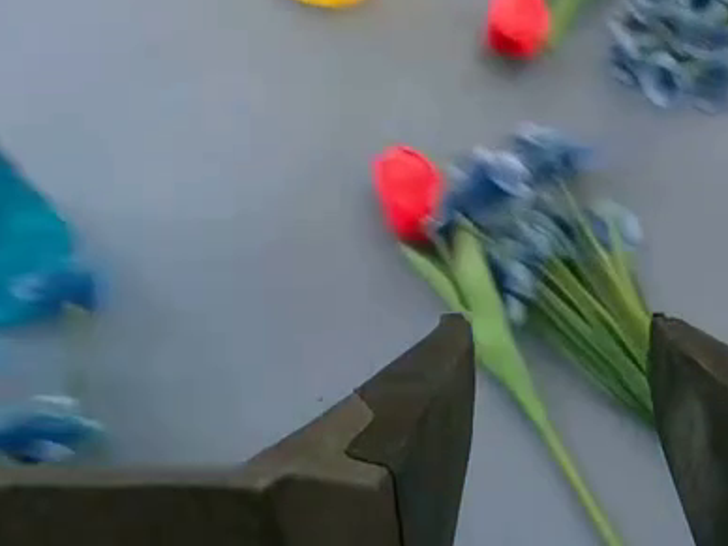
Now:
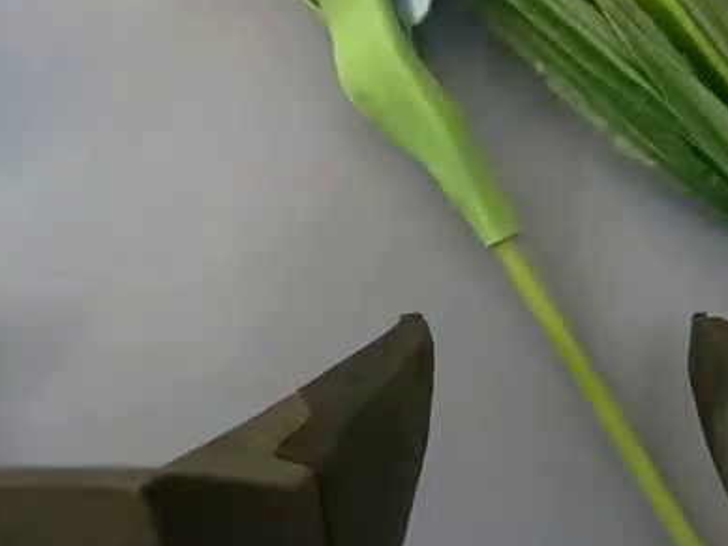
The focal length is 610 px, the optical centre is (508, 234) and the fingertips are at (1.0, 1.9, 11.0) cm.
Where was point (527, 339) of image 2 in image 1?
[544, 466]
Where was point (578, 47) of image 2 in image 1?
[578, 342]
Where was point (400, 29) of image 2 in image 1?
[509, 324]
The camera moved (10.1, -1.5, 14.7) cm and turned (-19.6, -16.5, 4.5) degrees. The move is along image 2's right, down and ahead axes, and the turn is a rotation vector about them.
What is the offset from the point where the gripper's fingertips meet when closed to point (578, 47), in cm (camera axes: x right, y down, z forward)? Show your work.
Same point in image 1: (578, 342)
Lens distortion: small
With the camera's turn undone = (578, 342) rotated by (19.6, 16.5, -4.5) degrees = (770, 116)
Shift in x = 770 − 578 = 192 px
Pixels from centre = 770 − 508 = 262 px
Depth = (focal length × move right − pixels from centre × move ahead) / shift = (610 × 10.1 − 262 × 14.7) / 192 = (6161 − 3851.4) / 192 = 2309.6 / 192 = 12.0 cm
Right of the camera = (x − centre x) × depth / focal length = (578 − 508) × 12.0 / 610 = 1.4 cm
Down from the camera = (y − centre y) × depth / focal length = (47 − 234) × 12.0 / 610 = -3.7 cm
From the fingertips = (right, down, depth) − fingertips = (1.4, -3.7, 12.0) − (1.0, 1.9, 11.0) = (0.4, -5.6, 1.0) cm
Between the fingers? no
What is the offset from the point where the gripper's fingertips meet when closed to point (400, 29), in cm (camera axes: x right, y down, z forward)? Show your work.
Same point in image 1: (509, 324)
Lens distortion: small
With the camera's turn undone = (509, 324) rotated by (19.6, 16.5, -4.5) degrees = (691, 103)
Shift in x = 691 − 400 = 291 px
Pixels from centre = 691 − 508 = 183 px
Depth = (focal length × move right − pixels from centre × move ahead) / shift = (610 × 10.1 − 183 × 14.7) / 291 = (6161 − 2690.1) / 291 = 3470.9 / 291 = 11.9 cm
Right of the camera = (x − centre x) × depth / focal length = (400 − 508) × 11.9 / 610 = -2.1 cm
Down from the camera = (y − centre y) × depth / focal length = (29 − 234) × 11.9 / 610 = -4.0 cm
From the fingertips = (right, down, depth) − fingertips = (-2.1, -4.0, 11.9) − (1.0, 1.9, 11.0) = (-3.1, -5.9, 0.9) cm
Between the fingers? no
